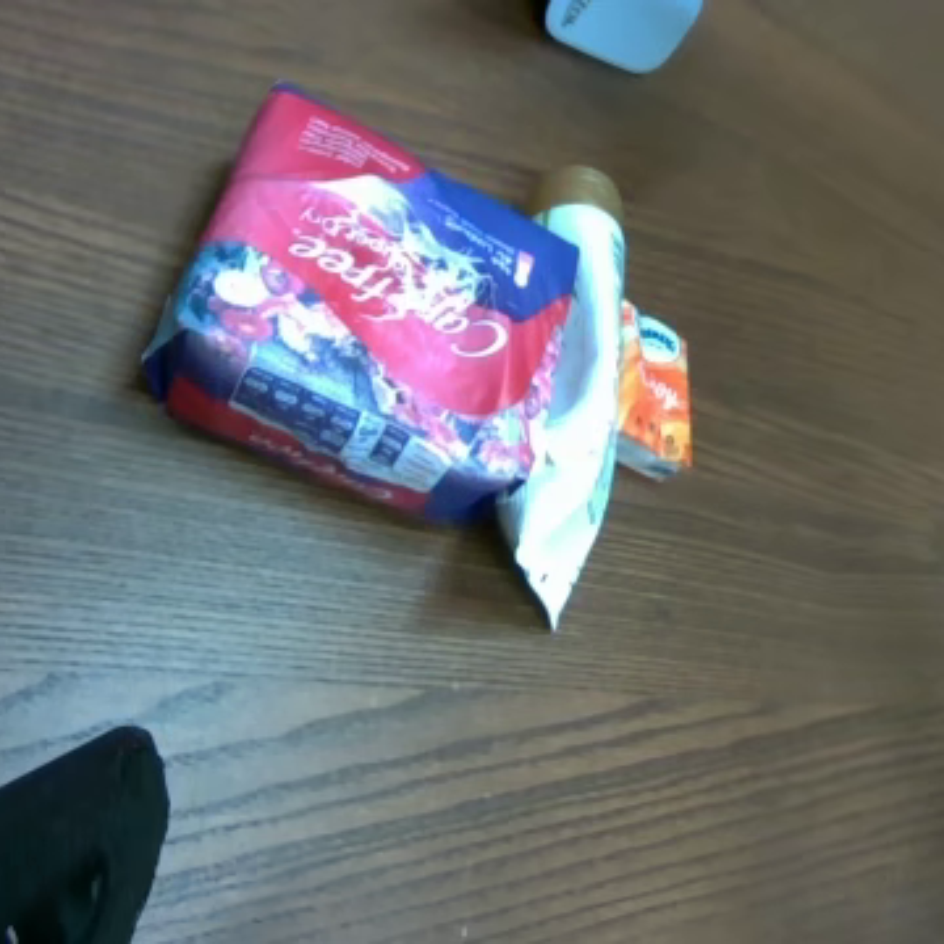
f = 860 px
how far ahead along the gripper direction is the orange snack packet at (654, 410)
0.297 metres.

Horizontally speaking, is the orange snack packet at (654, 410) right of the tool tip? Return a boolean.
True

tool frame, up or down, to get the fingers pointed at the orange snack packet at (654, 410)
Down.

